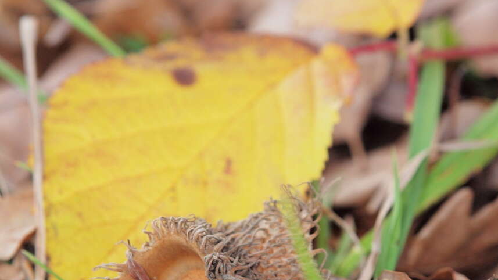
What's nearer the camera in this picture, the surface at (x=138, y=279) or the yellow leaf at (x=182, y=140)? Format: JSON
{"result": "surface at (x=138, y=279)"}
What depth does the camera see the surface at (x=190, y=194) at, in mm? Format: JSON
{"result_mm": 220}
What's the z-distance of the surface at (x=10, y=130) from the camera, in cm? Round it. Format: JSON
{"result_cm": 27}
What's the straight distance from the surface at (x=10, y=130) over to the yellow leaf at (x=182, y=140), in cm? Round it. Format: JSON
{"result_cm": 6}
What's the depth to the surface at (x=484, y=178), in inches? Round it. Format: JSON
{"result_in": 10}
